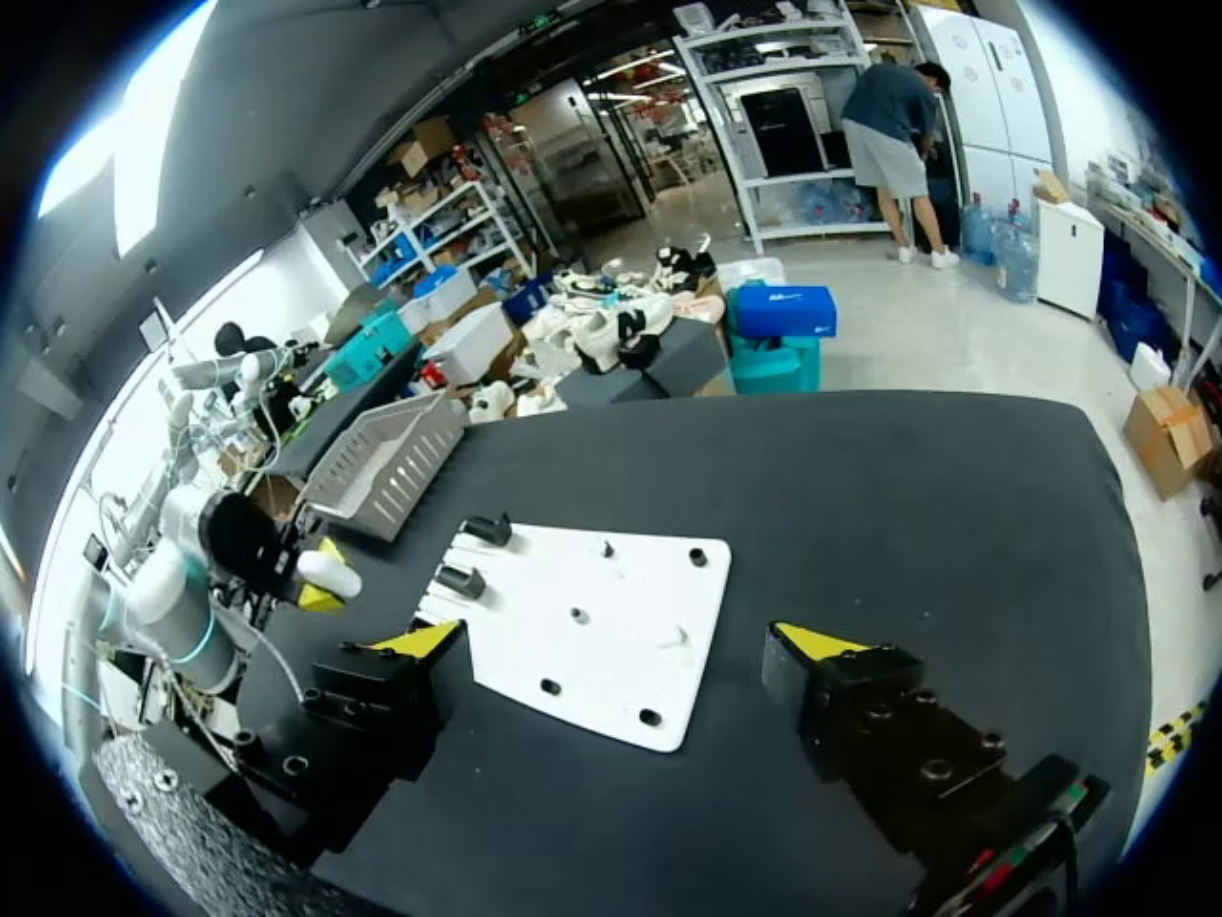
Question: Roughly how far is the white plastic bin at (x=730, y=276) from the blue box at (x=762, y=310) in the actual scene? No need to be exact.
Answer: 0.42 meters.

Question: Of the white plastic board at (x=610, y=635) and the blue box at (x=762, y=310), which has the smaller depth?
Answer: The white plastic board.

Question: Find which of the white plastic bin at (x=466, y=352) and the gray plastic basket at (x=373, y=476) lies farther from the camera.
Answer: The white plastic bin.

